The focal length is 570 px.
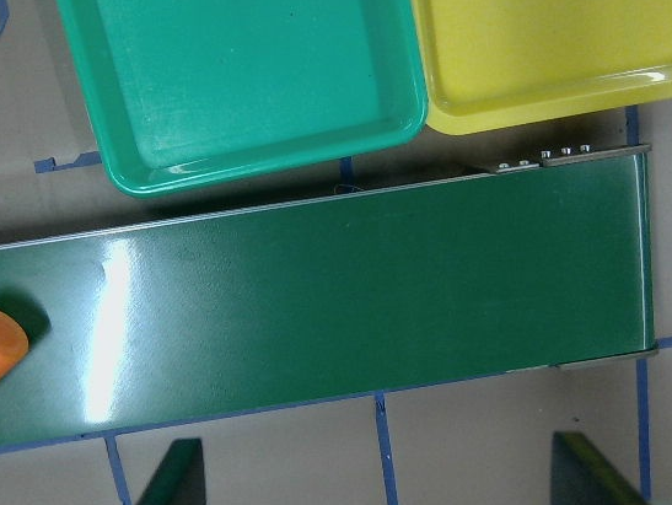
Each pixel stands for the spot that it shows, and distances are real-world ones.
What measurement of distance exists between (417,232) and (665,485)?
14.51 inches

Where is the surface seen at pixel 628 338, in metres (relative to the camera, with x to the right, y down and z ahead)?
(0.218, 0.064, 0.429)

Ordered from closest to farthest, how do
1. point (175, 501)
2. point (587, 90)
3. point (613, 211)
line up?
point (175, 501) → point (613, 211) → point (587, 90)

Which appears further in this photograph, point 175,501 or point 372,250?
point 372,250

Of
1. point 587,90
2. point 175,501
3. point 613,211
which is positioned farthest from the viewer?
point 587,90

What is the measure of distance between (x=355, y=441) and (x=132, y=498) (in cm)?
21.1

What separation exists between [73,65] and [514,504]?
541mm

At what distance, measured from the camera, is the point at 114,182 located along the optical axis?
43.7 centimetres

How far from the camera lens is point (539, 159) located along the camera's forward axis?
0.407m

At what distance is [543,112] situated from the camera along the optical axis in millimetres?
430

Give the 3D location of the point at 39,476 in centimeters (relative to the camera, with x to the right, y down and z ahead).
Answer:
(-26.8, 20.2, 51.7)

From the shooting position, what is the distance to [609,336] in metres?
0.428

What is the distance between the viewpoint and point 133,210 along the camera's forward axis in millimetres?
468

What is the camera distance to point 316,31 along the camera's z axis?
43.6cm

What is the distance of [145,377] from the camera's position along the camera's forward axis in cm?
42.7

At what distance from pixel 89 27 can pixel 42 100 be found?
2.80 inches

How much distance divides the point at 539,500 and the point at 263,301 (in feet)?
1.100

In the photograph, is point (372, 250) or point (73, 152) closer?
point (372, 250)

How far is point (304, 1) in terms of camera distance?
432mm

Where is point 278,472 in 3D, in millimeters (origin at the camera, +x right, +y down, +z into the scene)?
(-53, 200, 523)

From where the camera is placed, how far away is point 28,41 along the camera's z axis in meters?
0.436

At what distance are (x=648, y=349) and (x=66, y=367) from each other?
1.423 ft
